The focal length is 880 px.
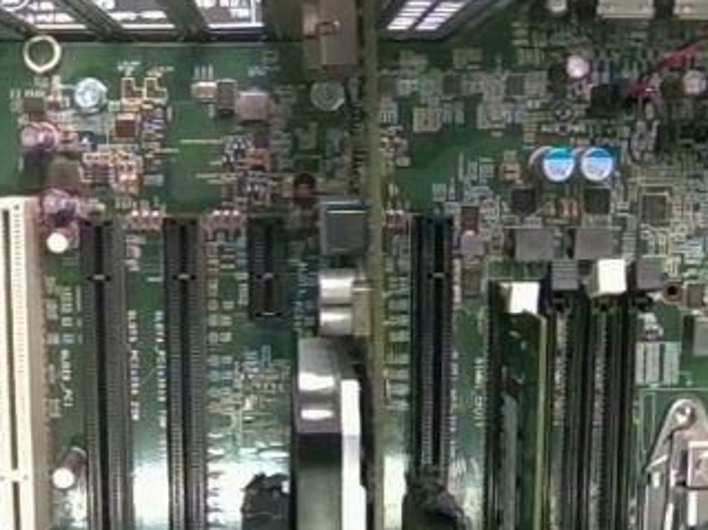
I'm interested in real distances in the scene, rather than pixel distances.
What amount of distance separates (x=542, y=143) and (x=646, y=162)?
0.027 metres

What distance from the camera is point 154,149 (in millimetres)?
214

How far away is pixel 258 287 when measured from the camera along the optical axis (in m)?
0.217

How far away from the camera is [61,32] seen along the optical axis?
0.204 metres

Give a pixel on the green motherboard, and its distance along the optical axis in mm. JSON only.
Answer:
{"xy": [664, 147], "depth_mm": 223}

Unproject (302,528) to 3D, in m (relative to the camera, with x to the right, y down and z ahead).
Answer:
(-0.009, 0.044, 0.146)

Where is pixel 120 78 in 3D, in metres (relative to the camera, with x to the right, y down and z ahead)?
(-0.057, -0.046, 0.211)

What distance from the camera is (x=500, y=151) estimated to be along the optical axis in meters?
0.220

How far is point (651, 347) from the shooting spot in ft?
0.750

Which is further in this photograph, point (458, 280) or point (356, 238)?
point (458, 280)

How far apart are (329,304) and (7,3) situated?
3.48 inches

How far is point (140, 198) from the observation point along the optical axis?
0.704ft

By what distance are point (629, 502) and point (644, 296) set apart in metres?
0.057

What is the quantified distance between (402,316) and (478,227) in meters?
0.029

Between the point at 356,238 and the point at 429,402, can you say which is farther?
the point at 429,402

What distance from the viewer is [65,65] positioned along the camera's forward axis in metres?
0.210

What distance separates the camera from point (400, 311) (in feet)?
0.726
